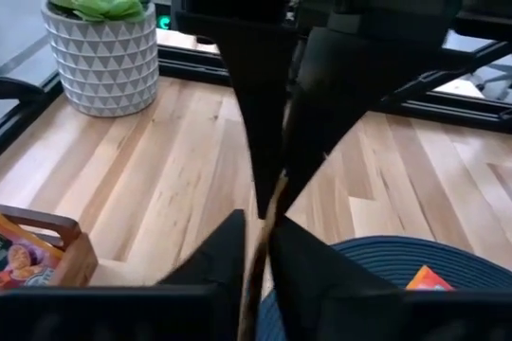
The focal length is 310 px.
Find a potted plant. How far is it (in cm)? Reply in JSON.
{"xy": [101, 29], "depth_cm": 33.6}
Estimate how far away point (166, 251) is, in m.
0.29
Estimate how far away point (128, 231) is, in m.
0.30
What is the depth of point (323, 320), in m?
0.06
